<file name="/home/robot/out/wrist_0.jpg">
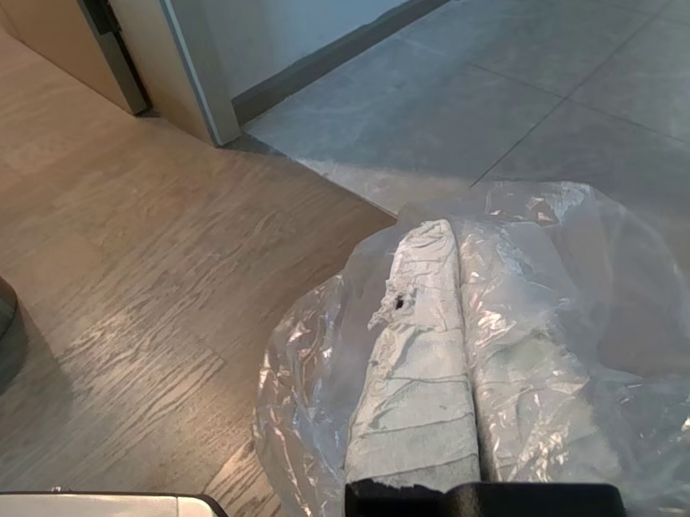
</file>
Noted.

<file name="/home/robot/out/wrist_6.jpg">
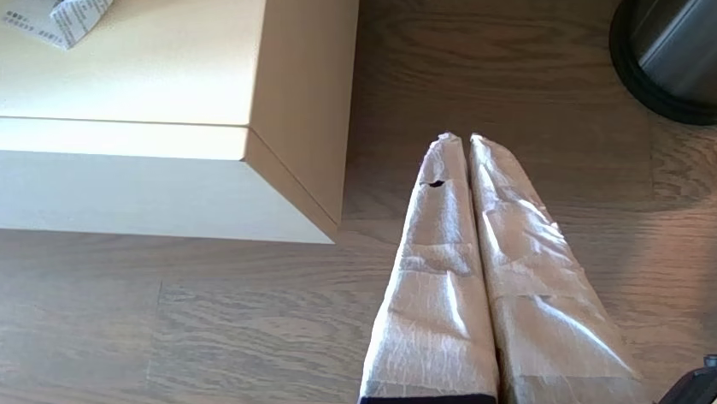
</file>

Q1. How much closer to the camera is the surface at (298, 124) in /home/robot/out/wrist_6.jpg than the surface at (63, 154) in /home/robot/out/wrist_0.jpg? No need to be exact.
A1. 1.0 m

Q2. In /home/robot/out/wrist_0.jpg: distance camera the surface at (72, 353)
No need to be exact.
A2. roughly 1.0 m

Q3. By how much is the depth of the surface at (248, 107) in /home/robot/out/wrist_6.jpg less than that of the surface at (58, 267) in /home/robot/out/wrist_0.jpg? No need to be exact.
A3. 0.8 m

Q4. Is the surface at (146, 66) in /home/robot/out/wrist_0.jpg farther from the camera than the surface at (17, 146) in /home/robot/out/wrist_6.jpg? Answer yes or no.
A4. yes

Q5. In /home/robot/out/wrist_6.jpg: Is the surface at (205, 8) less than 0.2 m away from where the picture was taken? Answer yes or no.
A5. no

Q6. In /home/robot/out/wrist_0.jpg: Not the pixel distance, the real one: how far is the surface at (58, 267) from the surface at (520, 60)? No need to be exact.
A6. roughly 1.3 m

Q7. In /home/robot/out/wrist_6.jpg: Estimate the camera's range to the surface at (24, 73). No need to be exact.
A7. roughly 0.3 m

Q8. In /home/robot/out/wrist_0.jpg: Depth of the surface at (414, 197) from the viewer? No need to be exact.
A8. roughly 1.1 m

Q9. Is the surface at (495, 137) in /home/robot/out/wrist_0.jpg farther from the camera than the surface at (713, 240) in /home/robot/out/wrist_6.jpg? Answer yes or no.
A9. yes

